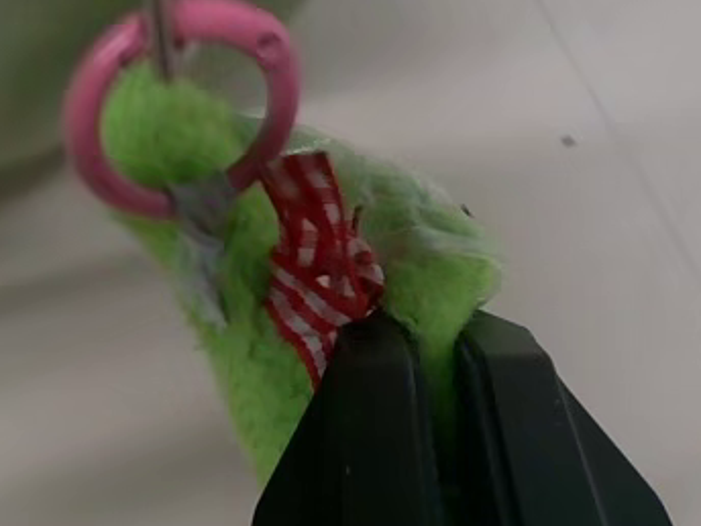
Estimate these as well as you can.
Q: I'd like the distance from the camera to the green plush keychain @ (316, 284).
A: 9.1 centimeters
Q: I'd like the distance from the camera to point (17, 443).
A: 13.8 centimeters
Q: I'd like the distance from the camera to point (481, 376).
A: 7.6 centimeters
Q: I'd like the distance from the camera to point (390, 280).
A: 9.0 centimeters
